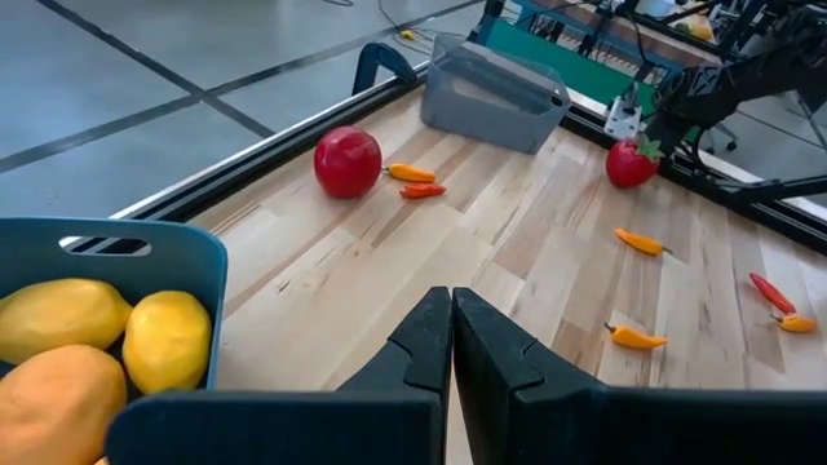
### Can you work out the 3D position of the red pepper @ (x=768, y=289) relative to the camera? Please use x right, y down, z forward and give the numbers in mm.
413, 63, 486

